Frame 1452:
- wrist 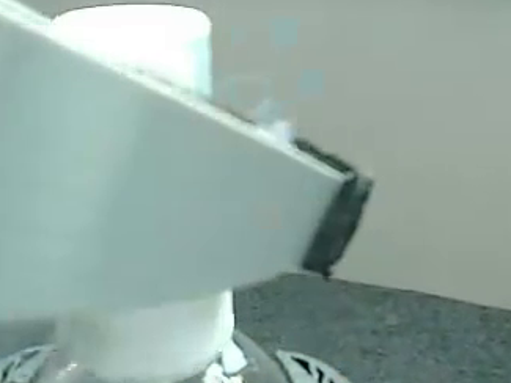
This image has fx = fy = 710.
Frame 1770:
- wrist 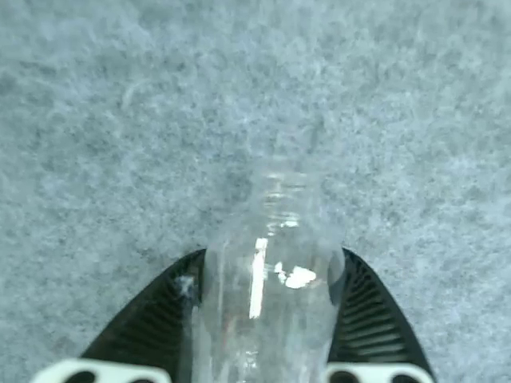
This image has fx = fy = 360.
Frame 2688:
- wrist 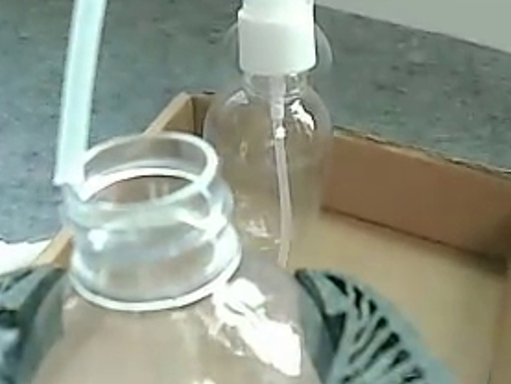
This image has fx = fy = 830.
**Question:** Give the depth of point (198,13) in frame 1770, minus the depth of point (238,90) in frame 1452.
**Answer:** -15.3in

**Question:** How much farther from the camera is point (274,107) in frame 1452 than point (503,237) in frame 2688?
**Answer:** 5.8in

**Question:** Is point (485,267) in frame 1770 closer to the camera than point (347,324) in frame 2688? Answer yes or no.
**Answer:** no

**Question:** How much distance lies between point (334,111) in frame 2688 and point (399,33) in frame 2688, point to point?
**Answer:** 3.7in

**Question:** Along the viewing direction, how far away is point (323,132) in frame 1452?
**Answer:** 18.9in

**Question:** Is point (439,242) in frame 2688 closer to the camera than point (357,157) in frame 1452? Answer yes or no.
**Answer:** yes

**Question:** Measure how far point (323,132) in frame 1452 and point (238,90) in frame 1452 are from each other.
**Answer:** 2.5in

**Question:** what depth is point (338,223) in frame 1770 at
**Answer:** 4.8in

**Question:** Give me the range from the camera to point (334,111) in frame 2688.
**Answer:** 16.6in

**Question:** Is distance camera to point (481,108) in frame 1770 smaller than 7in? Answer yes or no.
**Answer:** yes

